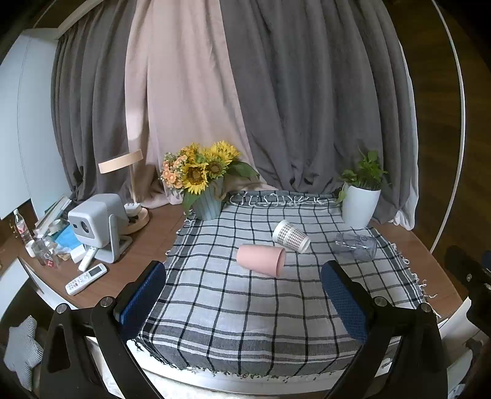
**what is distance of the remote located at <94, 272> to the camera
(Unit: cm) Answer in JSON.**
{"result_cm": 40.8}

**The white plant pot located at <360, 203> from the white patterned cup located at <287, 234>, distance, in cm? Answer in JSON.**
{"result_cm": 28.1}

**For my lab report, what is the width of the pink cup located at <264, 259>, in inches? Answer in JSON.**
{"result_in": 2.6}

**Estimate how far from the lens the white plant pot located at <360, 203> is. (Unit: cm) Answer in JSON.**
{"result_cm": 53.3}

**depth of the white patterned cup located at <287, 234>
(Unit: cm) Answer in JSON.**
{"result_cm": 50.2}

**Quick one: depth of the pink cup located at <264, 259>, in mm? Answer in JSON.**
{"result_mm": 412}

